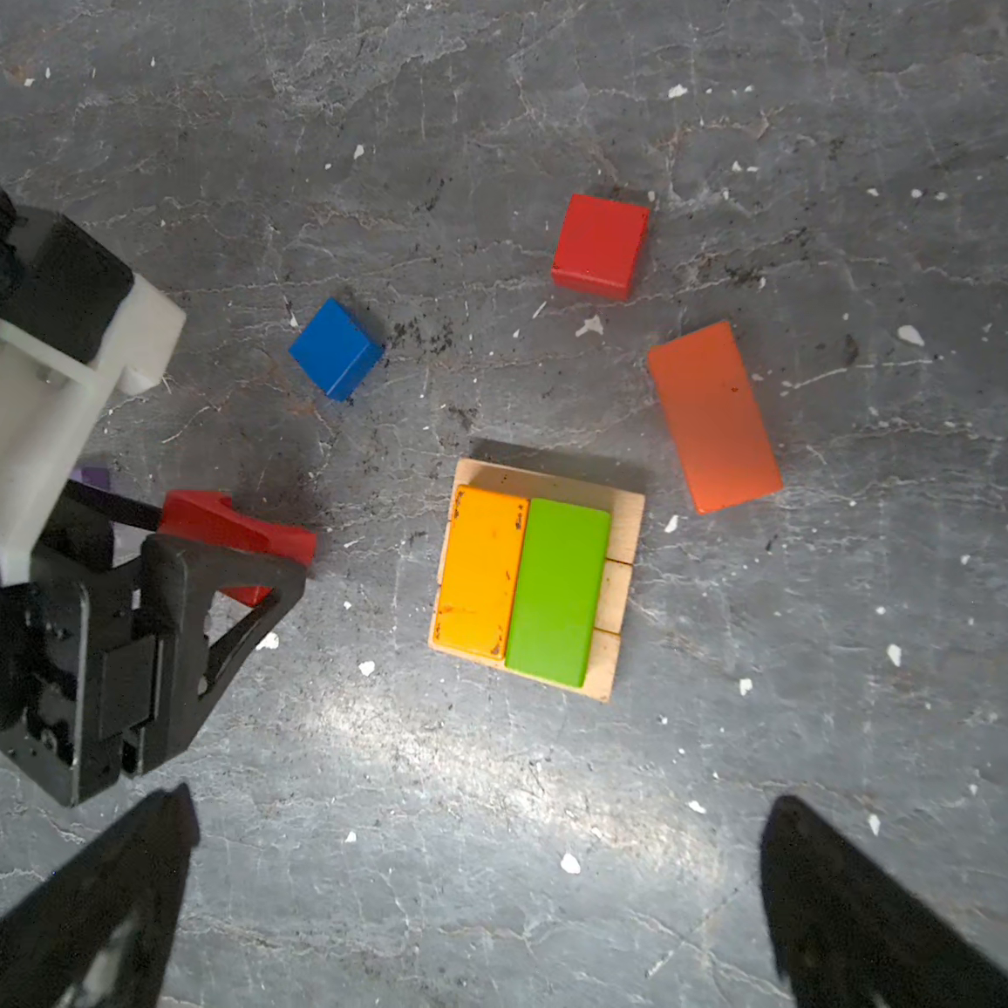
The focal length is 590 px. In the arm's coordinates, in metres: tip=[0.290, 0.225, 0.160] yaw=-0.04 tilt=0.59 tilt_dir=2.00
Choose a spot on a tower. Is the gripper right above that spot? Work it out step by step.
Tower: at (521, 596)
Spot straight below the gripper: (566, 653)
Gap right in the picture ≈ -0.016 m
Gap up in the picture ≈ 0.018 m
Picture right, in the arm's axes = (cos(yaw), sin(yaw)) = (cos(-0.04), sin(-0.04)) = (0.999, -0.040)
Picture up, in the arm's axes = (-sin(yaw), cos(yaw)) = (0.040, 0.999)
Move = gap right * picture right + gap up * picture up = -0.016 * (0.999, -0.040) + 0.018 * (0.040, 0.999) = (-0.015, 0.019) m
New position = tip + move = (0.290, 0.225) + (-0.015, 0.019) = (0.275, 0.244) m
Length of the move = sqrt((-0.015)^2 + 0.019^2) = 0.024 m
Lined up (within 0.02 m)? 0.024 >= 0.02, so no
